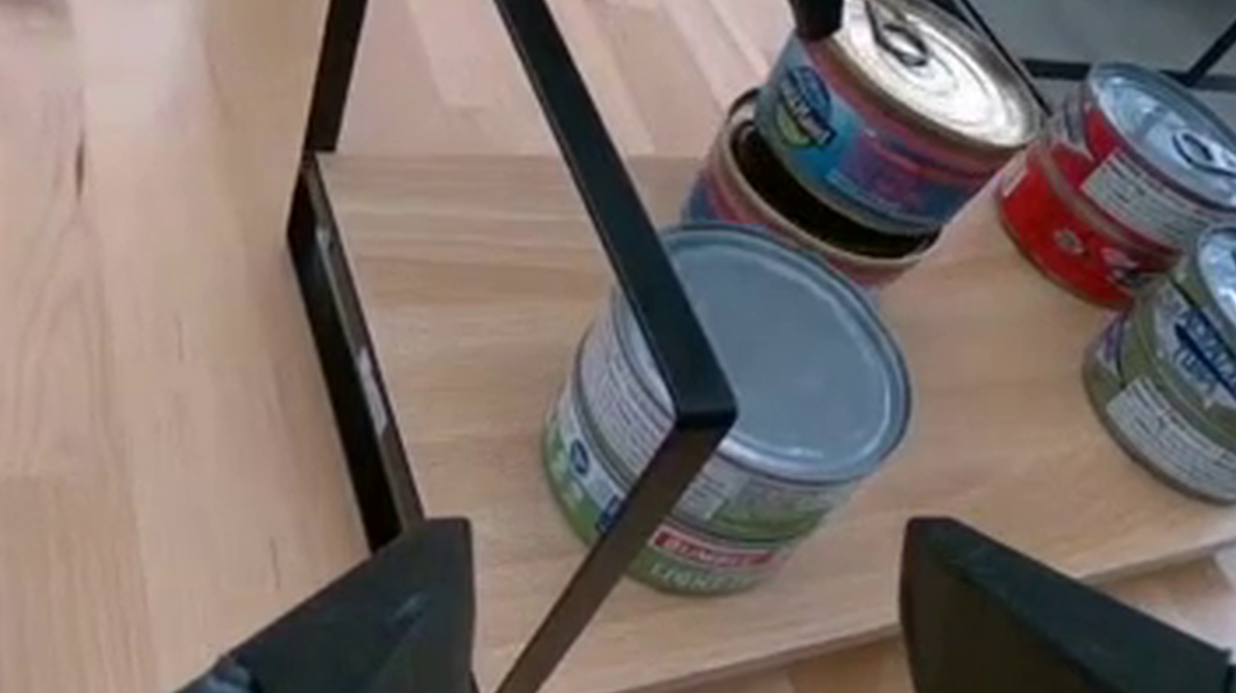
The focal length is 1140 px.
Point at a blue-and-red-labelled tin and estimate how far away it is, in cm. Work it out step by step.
Location: (898, 113)
Edges: (823, 40), (974, 191)
Size in pixels = √((974 - 823)² + (191 - 40)²) = 214 px
True size ≈ 6.7 cm
Depth = focal length × true size / size in pixels = 1140 × 6.7 / 214 = 35.7 cm
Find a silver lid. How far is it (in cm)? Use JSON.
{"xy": [796, 330], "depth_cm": 30.7}
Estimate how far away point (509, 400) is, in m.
0.340
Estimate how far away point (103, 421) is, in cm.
33.6
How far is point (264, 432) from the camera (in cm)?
35.5
